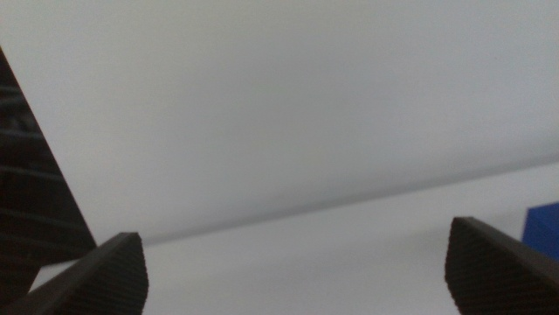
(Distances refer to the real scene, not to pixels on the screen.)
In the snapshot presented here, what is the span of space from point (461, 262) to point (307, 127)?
1.889 feet

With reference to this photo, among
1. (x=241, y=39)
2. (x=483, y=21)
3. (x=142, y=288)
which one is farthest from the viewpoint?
(x=483, y=21)

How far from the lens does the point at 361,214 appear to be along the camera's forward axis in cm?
69.0

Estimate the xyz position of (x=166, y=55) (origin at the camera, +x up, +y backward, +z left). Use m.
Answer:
(0.152, -0.581, 0.172)

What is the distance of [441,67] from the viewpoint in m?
0.671

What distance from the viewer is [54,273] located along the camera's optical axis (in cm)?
66.2

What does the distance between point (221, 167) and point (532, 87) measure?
22.82 inches

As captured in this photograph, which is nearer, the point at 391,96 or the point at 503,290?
the point at 503,290

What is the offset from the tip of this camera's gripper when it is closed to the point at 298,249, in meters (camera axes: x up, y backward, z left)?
(-0.116, -0.514, -0.019)

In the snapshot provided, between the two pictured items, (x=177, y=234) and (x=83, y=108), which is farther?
(x=177, y=234)

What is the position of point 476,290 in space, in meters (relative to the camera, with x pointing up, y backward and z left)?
(-0.034, -0.103, -0.050)

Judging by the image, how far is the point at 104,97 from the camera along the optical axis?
59.2 cm

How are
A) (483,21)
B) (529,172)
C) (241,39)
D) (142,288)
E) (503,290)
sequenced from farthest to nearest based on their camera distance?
(529,172)
(483,21)
(241,39)
(142,288)
(503,290)

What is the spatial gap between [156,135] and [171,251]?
0.199 m

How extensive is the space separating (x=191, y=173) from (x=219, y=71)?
0.185 metres

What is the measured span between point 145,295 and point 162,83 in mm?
524

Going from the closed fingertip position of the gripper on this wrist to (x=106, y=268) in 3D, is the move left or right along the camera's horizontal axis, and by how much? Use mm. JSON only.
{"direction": "left", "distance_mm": 46}

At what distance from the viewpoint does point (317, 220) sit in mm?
694

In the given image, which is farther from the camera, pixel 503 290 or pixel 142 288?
pixel 142 288

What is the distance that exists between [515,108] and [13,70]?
2.721 feet

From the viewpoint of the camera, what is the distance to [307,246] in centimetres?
63.8

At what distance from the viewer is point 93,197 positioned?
664 mm

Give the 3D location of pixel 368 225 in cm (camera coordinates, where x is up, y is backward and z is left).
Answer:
(-11.0, -66.2, -14.1)

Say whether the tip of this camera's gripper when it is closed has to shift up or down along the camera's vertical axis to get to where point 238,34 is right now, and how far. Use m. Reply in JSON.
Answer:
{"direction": "up", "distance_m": 0.213}

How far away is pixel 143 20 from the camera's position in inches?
21.82

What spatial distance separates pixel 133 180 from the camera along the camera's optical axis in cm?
66.4

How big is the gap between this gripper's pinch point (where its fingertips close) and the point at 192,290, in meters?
0.518
